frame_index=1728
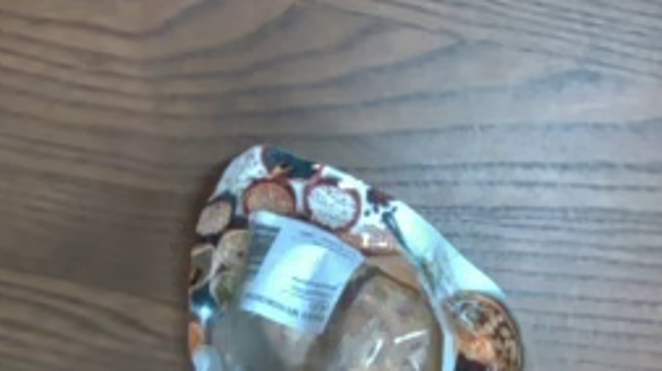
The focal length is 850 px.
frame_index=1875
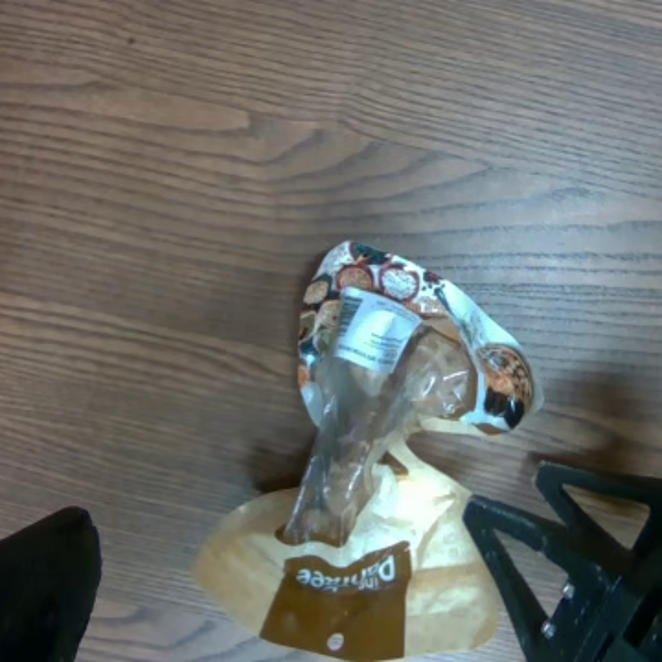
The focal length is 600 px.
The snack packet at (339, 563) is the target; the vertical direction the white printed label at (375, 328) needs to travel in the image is down.
